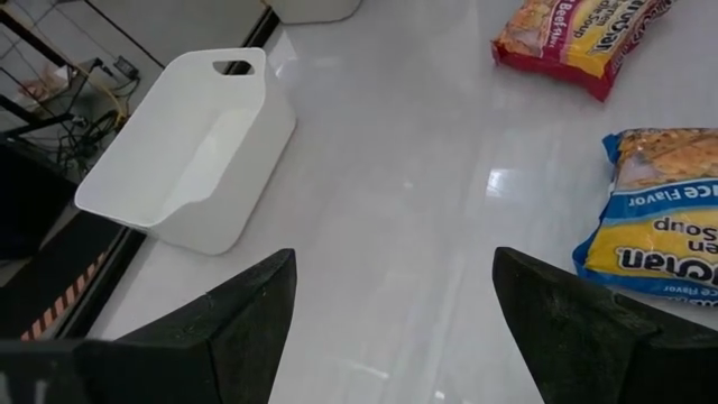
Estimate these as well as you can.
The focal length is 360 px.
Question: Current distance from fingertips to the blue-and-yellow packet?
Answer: 19.0 centimeters

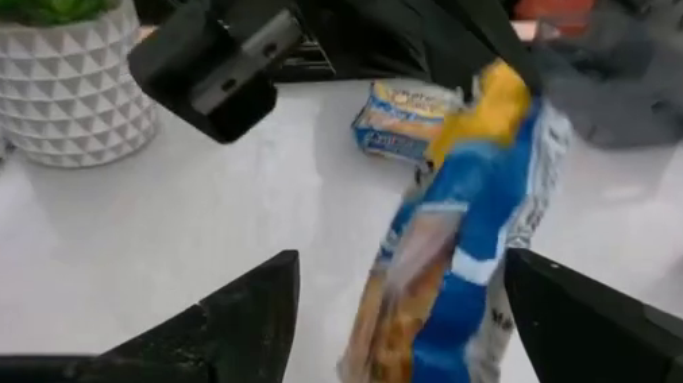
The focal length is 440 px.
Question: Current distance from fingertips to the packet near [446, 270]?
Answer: 1.2 centimeters

